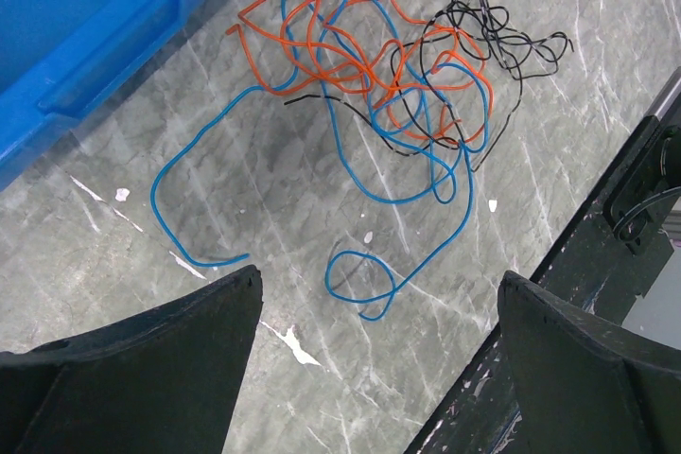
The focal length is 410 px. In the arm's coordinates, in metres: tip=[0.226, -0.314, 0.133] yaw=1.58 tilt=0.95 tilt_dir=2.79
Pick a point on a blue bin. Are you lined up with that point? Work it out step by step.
Blue bin: at (72, 44)
Where the gripper would land if it went straight down: (301, 252)
Offset right in the picture ≈ -0.103 m
Offset up in the picture ≈ 0.086 m
Picture right, in the arm's axes = (cos(yaw), sin(yaw)) = (cos(1.58), sin(1.58)) = (-0.009, 1.000)
Picture up, in the arm's axes = (-sin(yaw), cos(yaw)) = (-1.000, -0.009)
Move = offset right × picture right + offset up × picture up = -0.103 × (-0.009, 1.000) + 0.086 × (-1.000, -0.009) = (-0.085, -0.104) m
New position = tip + move = (0.226, -0.314) + (-0.085, -0.104) = (0.141, -0.418) m
Distance to move = √((-0.085)² + (-0.104)²) = 0.134 m
Lined up (within 0.02 m)? 0.134 ≥ 0.02, so no
